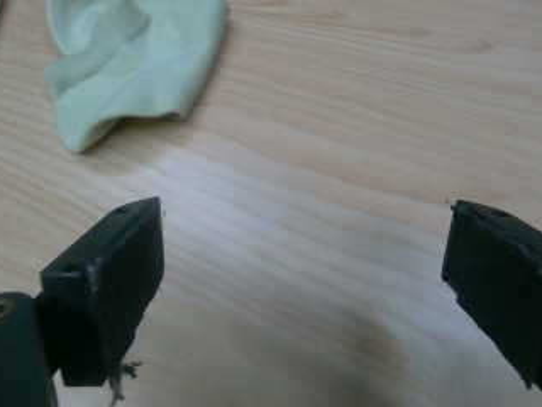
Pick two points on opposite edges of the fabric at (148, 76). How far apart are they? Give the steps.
True size: about 8.2 cm
Endpoints: (46, 76), (207, 76)
Apparent size = 207 - 46 = 161 px
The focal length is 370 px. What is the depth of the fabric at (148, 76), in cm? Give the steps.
Distance from the camera = focal length * true size / apparent size = 370 * 8.2 / 161 = 18.8 cm
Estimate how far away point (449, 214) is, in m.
0.15
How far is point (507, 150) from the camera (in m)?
0.16
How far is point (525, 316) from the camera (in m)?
0.07
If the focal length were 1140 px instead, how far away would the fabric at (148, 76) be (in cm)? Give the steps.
Distance from the camera = focal length * true size / apparent size = 1140 * 8.2 / 161 = 58.1 cm
